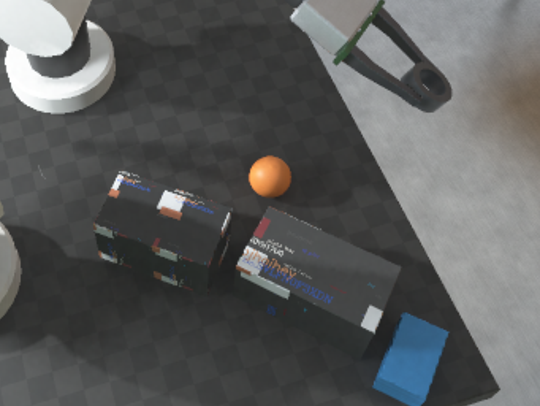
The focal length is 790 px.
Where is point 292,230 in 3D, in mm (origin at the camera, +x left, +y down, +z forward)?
(-19, 25, 746)

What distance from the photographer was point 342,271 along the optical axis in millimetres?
731

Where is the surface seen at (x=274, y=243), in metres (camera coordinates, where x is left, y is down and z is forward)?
(-0.003, 0.036, 0.738)

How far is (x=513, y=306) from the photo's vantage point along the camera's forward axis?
5.136 ft

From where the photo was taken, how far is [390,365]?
0.732 m

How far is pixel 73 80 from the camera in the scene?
0.854 m

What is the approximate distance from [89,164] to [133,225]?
144 millimetres

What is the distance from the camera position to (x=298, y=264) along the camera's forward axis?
0.730 m

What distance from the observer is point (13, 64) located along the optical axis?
85.8 cm

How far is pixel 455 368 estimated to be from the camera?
771 millimetres

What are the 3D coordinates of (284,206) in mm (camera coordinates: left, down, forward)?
(-14, 3, 838)

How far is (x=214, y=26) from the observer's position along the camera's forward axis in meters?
0.955

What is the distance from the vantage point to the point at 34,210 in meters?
0.809
